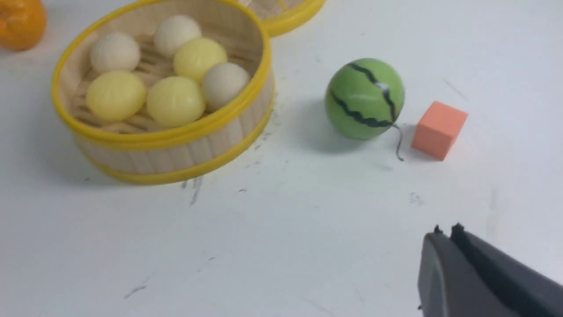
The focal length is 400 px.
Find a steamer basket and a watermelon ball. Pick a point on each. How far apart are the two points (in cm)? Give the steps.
Steamer basket: pixel (145, 153), depth ≈ 36.1 cm
Watermelon ball: pixel (364, 97), depth ≈ 35.6 cm
Gap across the image ≈ 20.3 cm
Depth gap = 36.1 - 35.6 = 0.5 cm
Total distance = sqrt(gap across the image^2 + depth gap^2) = sqrt(20.3^2 + 0.5^2) = 20.3 cm
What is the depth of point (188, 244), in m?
0.36
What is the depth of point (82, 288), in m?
0.34
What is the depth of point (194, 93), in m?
0.39
